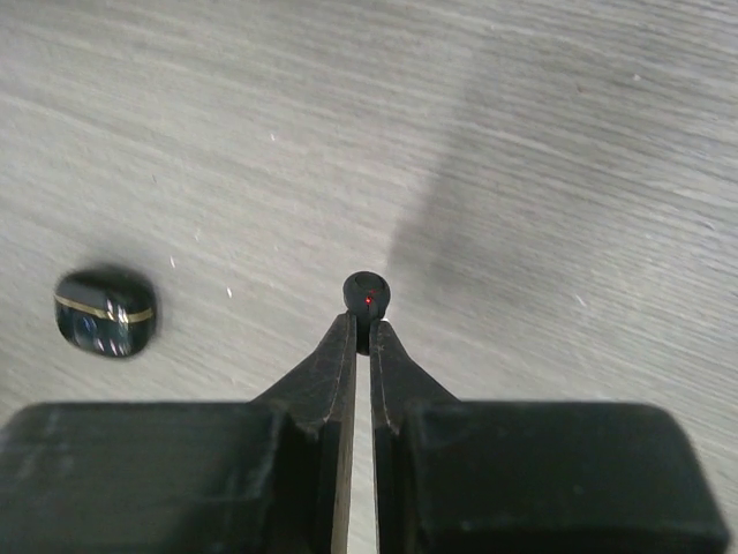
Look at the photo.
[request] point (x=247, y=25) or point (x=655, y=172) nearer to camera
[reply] Point (x=655, y=172).
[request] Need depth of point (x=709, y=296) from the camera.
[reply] 0.163 m.
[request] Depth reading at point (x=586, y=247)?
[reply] 0.170 m.
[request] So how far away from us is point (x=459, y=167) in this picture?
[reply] 0.176 m.
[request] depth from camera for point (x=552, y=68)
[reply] 0.159 m.
